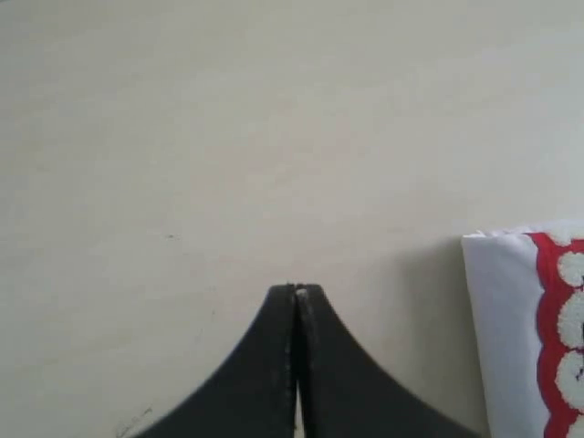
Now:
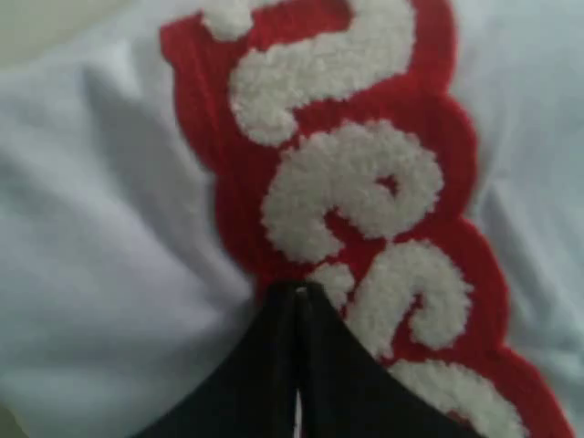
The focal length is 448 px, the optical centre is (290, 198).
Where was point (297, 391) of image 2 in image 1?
on the gripper
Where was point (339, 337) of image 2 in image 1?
on the gripper
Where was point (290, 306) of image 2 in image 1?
on the gripper
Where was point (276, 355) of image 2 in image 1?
on the gripper
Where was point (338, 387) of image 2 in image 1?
on the gripper
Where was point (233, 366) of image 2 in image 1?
on the gripper
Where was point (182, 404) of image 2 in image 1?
on the gripper
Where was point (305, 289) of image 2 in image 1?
on the gripper
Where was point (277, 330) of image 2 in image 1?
on the gripper
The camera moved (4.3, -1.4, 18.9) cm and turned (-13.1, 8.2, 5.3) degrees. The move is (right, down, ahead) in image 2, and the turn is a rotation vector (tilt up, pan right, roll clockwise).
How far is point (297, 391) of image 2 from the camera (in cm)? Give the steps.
In image 1: it moves with the camera, so can't triangulate
Depth by eye ≈ 10.8 cm
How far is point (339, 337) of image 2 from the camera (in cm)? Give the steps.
In image 1: it moves with the camera, so can't triangulate
Depth by eye ≈ 8.8 cm
